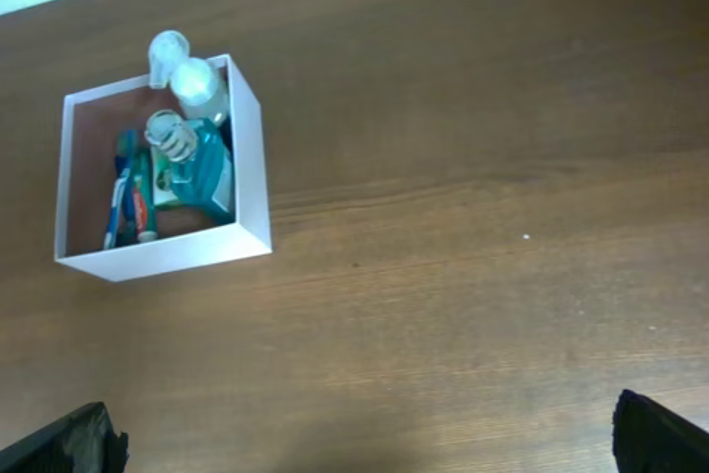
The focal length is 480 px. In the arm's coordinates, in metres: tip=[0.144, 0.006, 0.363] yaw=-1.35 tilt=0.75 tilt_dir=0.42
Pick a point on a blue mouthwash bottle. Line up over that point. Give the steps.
Blue mouthwash bottle: at (188, 140)
Going straight down, the gripper lands at: (417, 409)
Gap right in the picture ≈ -0.169 m
Gap up in the picture ≈ 0.208 m
Picture right, in the arm's axes = (cos(yaw), sin(yaw)) = (cos(-1.35), sin(-1.35)) = (0.219, -0.976)
Picture up, in the arm's axes = (-sin(yaw), cos(yaw)) = (0.976, 0.219)
Move = gap right × picture right + gap up × picture up = -0.169 × (0.219, -0.976) + 0.208 × (0.976, 0.219) = (0.166, 0.210) m
Goal = tip + move = (0.144, 0.006) + (0.166, 0.210) = (0.310, 0.216) m
Length of the move = √(0.166² + 0.210²) = 0.268 m
Already lined up (within 0.02 m)? 0.268 ≥ 0.02, so no
